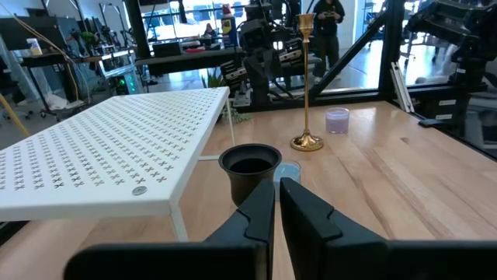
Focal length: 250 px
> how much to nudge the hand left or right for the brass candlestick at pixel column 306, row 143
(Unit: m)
Close to 0.099 metres right.
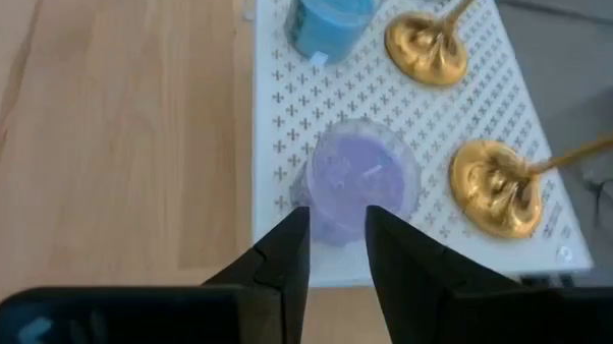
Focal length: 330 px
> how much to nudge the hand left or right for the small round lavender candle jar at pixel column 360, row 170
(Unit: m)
Close to 0.014 metres right.
